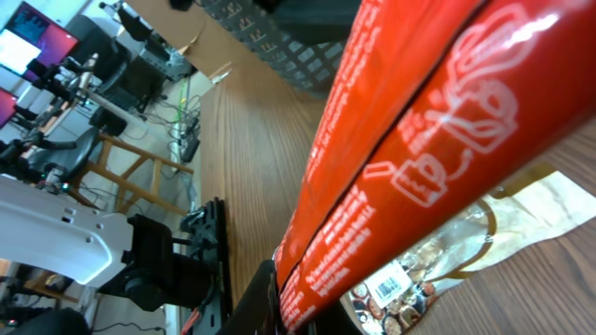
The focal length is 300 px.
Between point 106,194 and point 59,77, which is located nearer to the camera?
point 59,77

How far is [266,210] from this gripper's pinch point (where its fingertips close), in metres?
0.37

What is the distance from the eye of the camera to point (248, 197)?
506 mm

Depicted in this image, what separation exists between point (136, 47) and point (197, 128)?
1.54 m

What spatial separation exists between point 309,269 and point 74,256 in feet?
1.02

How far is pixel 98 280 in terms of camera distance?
0.30 meters

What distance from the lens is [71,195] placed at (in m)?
1.68

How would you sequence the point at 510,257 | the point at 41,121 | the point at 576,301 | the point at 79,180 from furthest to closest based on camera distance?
the point at 41,121, the point at 79,180, the point at 510,257, the point at 576,301

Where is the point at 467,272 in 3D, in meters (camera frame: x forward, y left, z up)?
(0.271, -0.156, -0.096)

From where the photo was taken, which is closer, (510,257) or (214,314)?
(510,257)

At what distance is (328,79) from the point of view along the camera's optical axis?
471 mm

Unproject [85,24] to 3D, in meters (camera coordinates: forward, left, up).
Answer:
(3.082, 2.166, 1.459)

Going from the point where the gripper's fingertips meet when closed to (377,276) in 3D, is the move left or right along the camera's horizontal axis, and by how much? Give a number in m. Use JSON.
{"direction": "right", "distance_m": 0.080}

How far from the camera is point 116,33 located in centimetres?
324.5

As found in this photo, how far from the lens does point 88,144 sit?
1.64m

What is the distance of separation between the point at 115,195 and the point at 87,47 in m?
1.82

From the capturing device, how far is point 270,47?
1.356 ft

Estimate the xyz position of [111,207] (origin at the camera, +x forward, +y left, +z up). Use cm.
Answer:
(222.8, 136.7, -30.5)

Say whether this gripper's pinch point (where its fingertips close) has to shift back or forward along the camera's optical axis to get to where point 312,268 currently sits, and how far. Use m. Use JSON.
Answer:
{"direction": "back", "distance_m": 0.029}

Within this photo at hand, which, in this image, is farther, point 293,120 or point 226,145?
point 226,145

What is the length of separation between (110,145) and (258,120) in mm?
1733

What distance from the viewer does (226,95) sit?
2.443 feet

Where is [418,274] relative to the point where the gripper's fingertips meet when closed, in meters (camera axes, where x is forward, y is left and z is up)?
(0.182, -0.114, -0.066)

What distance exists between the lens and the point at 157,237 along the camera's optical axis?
1.171 feet

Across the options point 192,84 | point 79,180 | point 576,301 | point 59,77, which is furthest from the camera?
point 192,84

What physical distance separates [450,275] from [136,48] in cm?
392.9

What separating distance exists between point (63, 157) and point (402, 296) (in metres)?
1.92
